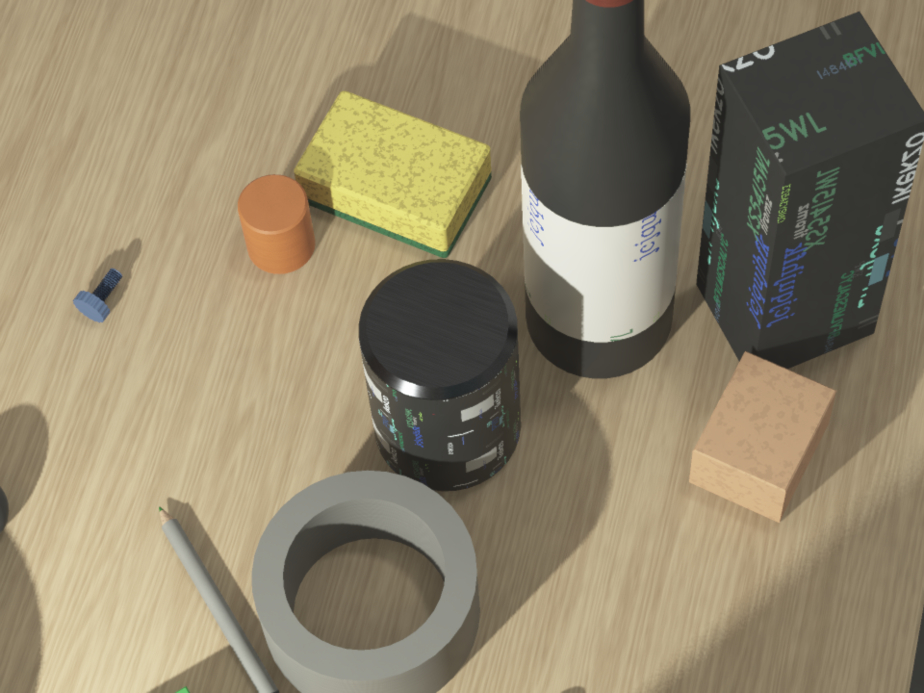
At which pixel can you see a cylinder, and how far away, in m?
(276,223), 1.157 m

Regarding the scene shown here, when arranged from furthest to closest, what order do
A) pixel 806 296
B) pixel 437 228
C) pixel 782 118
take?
pixel 437 228
pixel 806 296
pixel 782 118

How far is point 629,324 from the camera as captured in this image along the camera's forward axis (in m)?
1.110

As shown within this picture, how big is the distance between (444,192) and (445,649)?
0.256 m

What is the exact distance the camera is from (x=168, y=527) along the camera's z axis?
1.117 meters

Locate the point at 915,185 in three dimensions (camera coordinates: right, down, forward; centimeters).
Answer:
(24.0, -8.5, 120.3)

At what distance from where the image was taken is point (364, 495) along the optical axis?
1078mm

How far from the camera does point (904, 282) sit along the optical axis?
1.176 m

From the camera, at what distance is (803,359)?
3.778 ft

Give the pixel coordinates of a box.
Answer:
[761, 436]

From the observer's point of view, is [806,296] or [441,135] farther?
[441,135]

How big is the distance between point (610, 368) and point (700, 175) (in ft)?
0.431

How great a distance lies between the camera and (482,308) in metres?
1.052

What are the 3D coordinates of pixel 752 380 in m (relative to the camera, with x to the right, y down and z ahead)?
(0.142, 0.017, 1.110)

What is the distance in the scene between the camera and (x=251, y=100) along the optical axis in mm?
1245

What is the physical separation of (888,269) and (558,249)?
0.557 feet

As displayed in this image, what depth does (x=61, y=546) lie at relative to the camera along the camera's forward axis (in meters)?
1.124

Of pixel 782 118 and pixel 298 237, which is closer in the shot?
pixel 782 118

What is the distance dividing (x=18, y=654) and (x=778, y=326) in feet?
1.316
